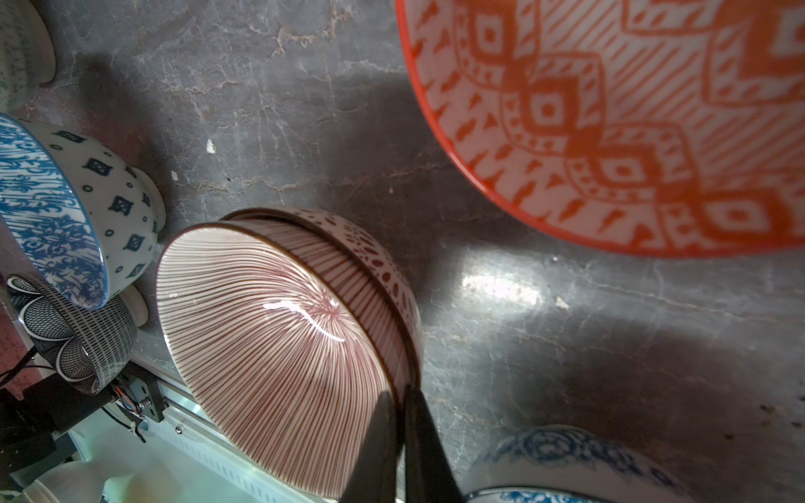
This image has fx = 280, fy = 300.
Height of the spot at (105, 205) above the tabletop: 5 cm
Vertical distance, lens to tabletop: 13 cm
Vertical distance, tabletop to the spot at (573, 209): 5 cm
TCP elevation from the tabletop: 7 cm
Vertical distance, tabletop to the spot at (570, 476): 5 cm
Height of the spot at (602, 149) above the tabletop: 2 cm
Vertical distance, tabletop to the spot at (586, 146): 2 cm
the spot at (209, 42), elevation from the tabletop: 0 cm
